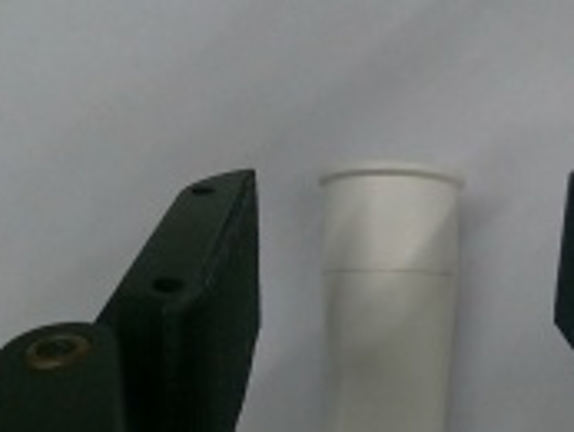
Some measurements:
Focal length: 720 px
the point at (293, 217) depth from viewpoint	6 in
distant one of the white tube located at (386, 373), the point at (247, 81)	the point at (247, 81)
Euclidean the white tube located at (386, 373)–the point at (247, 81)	3 in
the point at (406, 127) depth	6 in
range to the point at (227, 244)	4 in
